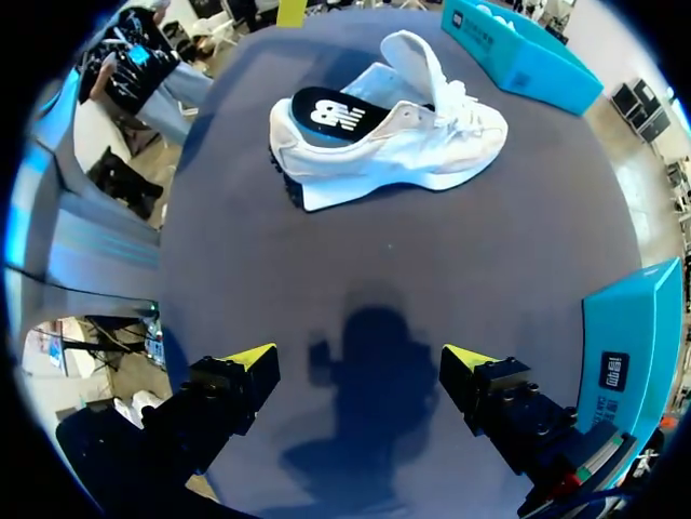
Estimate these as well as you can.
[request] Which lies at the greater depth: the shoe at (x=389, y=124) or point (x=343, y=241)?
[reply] Point (x=343, y=241).
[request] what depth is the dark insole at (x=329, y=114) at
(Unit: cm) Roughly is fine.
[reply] Approximately 17 cm.
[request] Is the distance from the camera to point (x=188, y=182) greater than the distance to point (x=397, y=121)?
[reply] Yes.
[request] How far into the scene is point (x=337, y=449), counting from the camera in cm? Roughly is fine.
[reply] Approximately 21 cm.
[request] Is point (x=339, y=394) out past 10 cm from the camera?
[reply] Yes.
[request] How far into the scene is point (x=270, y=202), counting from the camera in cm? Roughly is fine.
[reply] Approximately 26 cm.
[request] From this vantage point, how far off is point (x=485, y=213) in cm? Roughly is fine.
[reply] Approximately 24 cm.
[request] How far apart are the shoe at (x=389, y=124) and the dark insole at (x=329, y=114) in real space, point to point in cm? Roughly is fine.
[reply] Approximately 6 cm.
